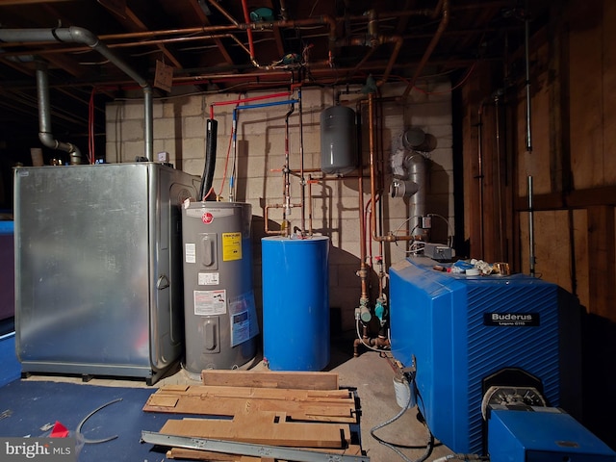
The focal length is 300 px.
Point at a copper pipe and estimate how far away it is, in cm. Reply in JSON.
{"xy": [361, 235], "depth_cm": 212.7}
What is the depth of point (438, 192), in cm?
218.5
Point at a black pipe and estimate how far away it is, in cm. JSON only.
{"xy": [209, 158], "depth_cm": 200.7}
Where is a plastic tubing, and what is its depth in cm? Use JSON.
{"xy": [246, 100], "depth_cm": 222.4}
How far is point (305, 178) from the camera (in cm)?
223.9
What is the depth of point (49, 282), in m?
1.761
